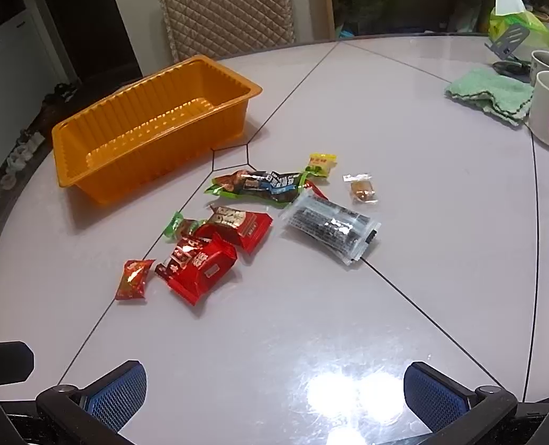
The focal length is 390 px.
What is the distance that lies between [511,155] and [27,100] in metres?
3.00

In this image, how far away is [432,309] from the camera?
30.7cm

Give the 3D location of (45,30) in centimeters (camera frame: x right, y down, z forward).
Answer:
(-181.6, -161.0, 252.2)

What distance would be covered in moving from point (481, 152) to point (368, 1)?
1220mm

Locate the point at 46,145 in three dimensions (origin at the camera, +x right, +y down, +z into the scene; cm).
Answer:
(-152.2, -56.1, 232.0)

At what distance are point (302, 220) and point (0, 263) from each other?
1.349 feet

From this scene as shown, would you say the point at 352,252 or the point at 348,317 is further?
the point at 352,252

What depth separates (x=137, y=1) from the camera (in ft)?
4.35

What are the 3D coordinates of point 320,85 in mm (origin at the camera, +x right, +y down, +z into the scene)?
(72, -222, 606)

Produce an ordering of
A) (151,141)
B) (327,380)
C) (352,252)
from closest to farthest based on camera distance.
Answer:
1. (327,380)
2. (352,252)
3. (151,141)

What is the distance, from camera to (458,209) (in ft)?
1.25

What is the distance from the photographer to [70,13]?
2568mm

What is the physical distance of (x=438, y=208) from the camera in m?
0.39

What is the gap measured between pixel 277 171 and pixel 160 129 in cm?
23.5

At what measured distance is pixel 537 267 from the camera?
0.32m

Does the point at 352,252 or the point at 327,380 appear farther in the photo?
the point at 352,252

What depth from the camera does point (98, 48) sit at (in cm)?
281.6

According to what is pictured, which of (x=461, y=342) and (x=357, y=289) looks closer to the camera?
(x=461, y=342)

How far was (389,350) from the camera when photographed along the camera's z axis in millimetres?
288

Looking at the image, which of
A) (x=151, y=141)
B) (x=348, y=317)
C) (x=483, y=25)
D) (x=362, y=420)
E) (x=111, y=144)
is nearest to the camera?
(x=362, y=420)

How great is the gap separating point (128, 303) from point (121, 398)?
0.28 m

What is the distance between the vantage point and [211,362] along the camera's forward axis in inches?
12.06

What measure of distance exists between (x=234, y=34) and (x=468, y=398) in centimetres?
136.5
